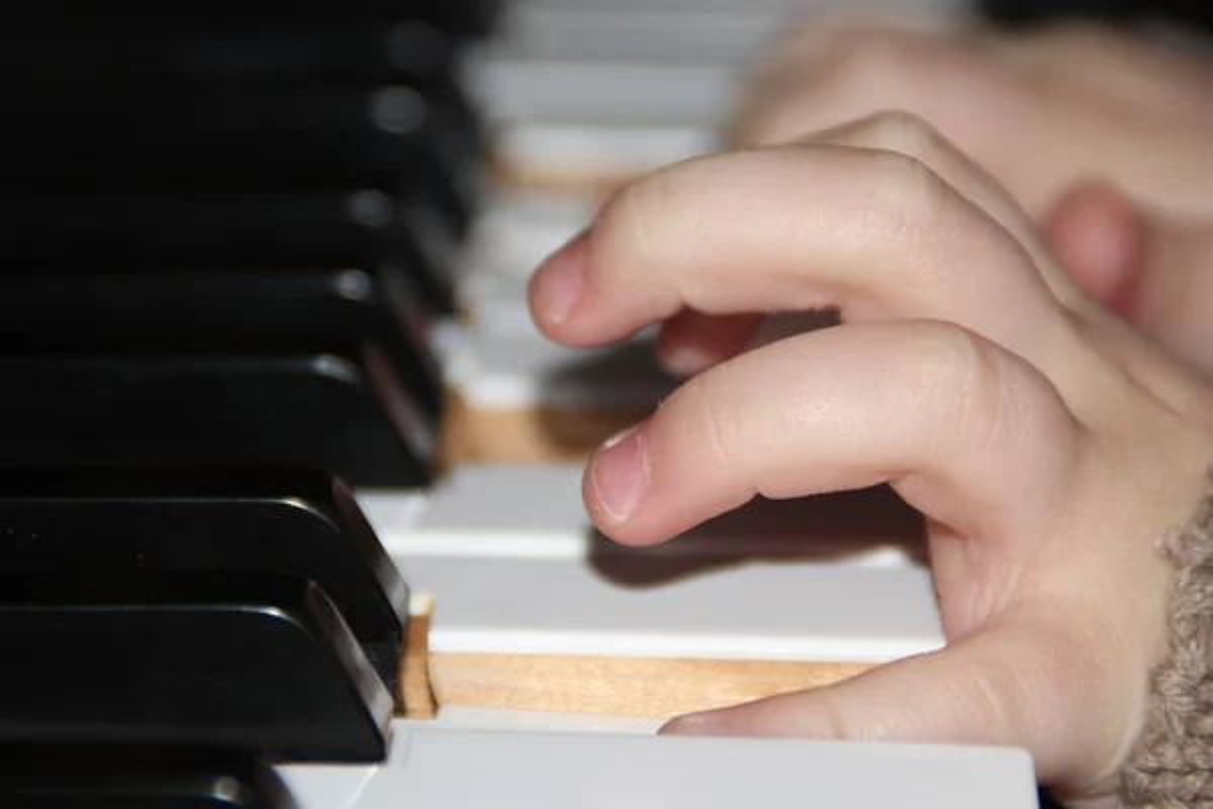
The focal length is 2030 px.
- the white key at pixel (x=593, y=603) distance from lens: 18.2 centimeters
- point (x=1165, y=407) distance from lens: 18.6 centimeters
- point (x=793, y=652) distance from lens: 17.5 centimeters
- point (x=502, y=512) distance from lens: 19.6 centimeters
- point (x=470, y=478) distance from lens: 20.3 centimeters
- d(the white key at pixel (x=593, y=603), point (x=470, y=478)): 2.7 centimeters
